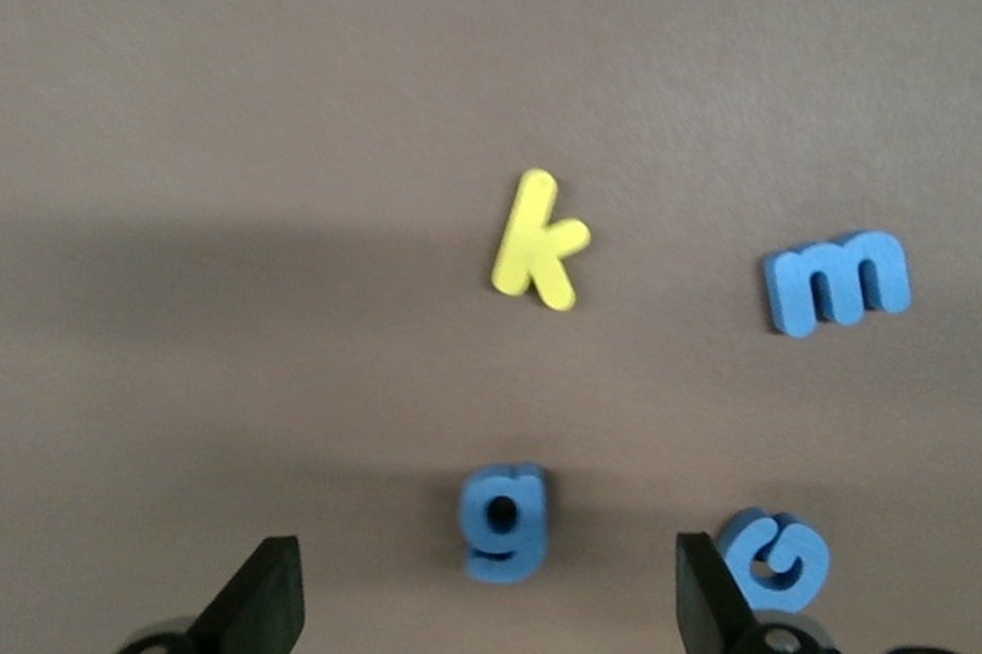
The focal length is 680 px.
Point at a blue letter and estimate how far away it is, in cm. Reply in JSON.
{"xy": [505, 496], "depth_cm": 19.7}
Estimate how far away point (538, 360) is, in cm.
19.6
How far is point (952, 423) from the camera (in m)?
0.20
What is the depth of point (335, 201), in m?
0.19
